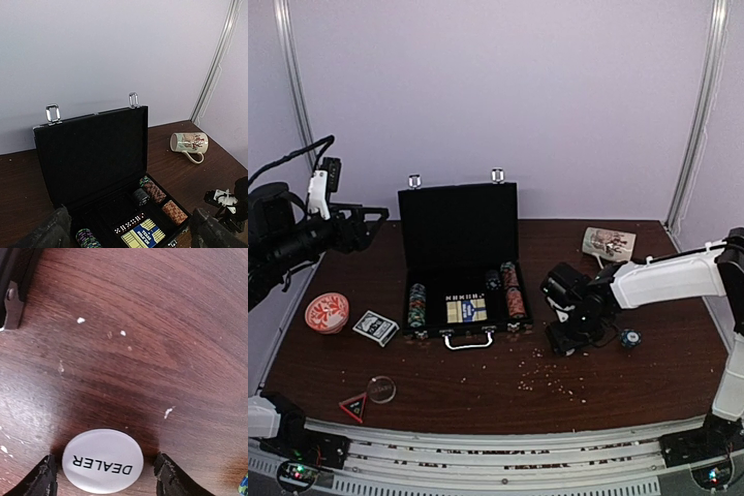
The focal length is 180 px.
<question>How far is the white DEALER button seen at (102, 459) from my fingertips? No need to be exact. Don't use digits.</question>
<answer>One centimetre</answer>
